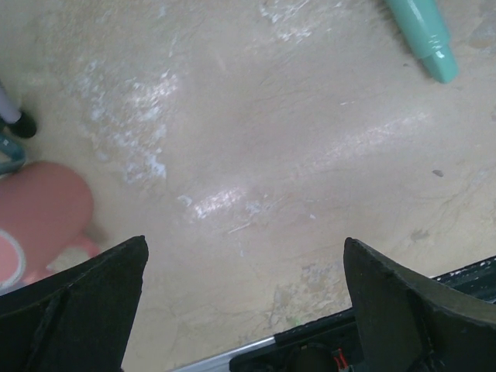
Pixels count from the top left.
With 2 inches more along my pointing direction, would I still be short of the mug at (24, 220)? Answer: yep
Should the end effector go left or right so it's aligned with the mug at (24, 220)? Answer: Looks like left.
